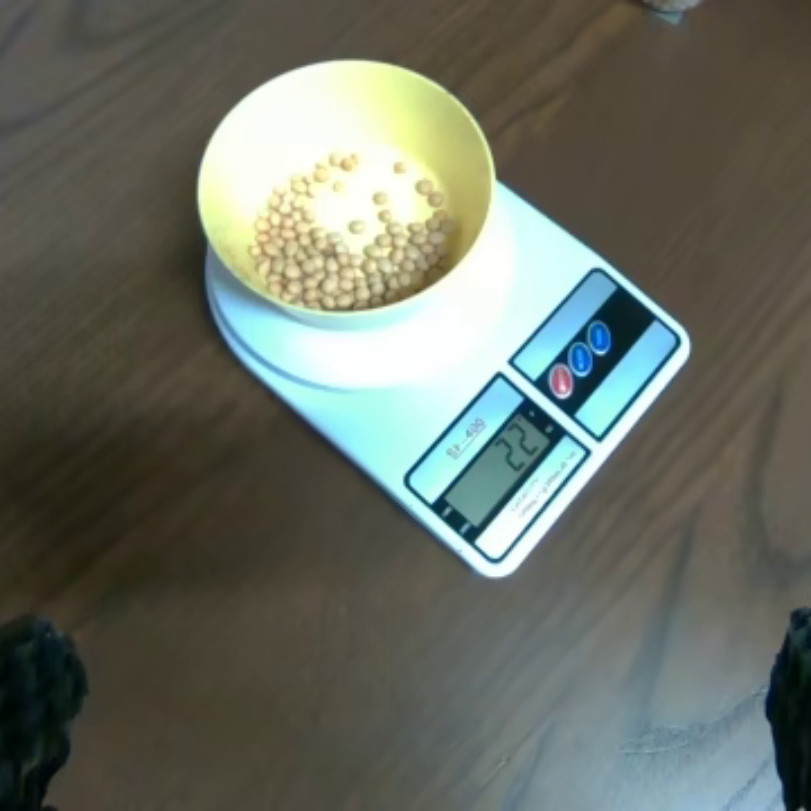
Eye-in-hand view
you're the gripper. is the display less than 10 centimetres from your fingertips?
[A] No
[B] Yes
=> [A] No
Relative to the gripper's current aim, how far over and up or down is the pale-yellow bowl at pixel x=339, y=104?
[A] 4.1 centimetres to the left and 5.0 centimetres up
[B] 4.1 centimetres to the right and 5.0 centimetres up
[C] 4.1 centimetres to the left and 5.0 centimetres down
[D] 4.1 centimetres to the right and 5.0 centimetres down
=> [A] 4.1 centimetres to the left and 5.0 centimetres up
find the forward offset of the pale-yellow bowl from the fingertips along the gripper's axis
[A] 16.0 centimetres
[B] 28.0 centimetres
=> [B] 28.0 centimetres
